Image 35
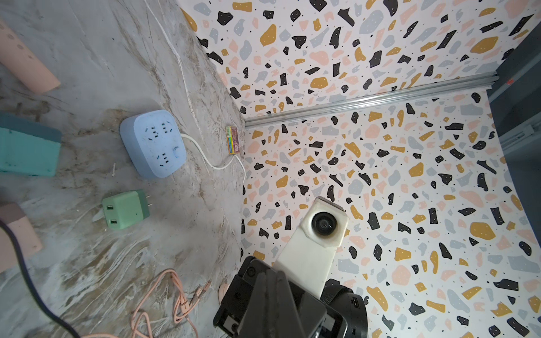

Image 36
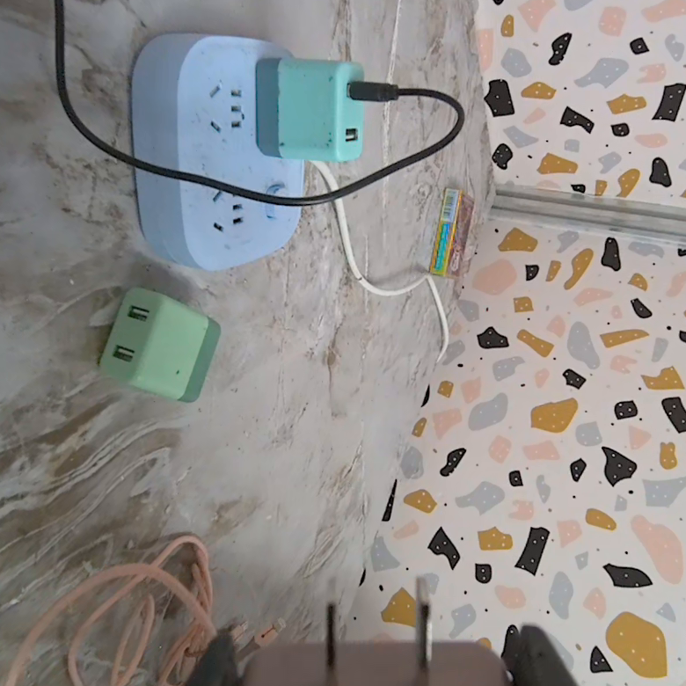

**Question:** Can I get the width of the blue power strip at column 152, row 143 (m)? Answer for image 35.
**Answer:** 0.094

